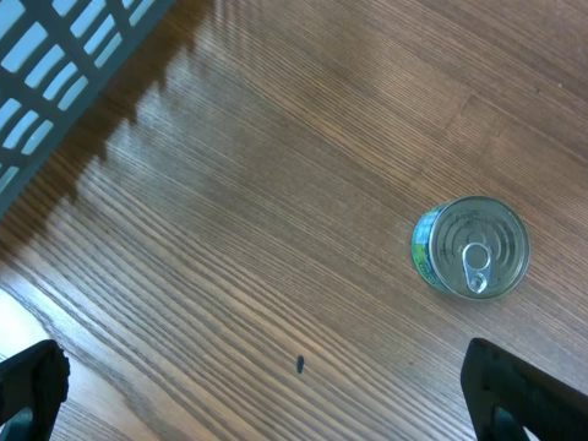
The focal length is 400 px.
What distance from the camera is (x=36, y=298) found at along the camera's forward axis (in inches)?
11.08

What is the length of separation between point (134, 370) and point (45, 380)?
0.226 metres

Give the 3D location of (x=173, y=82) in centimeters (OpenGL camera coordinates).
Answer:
(-9.5, 10.8, -30.5)

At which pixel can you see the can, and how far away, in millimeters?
[471, 248], 292 millimeters

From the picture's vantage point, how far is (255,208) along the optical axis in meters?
0.306

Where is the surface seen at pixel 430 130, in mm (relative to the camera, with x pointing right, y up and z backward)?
(109, 73, -329)

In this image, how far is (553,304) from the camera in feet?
1.086

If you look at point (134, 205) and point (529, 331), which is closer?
point (134, 205)

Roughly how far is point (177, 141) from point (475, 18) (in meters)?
0.267

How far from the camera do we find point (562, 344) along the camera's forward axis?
330mm

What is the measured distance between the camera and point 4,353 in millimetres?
276

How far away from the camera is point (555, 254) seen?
33.4 cm

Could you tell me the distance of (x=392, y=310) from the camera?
0.314m

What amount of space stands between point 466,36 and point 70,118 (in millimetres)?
319

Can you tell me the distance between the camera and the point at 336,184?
1.036 ft

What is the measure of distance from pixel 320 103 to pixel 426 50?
0.329 feet

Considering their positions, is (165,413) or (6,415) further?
(165,413)

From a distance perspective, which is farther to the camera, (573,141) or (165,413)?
(573,141)
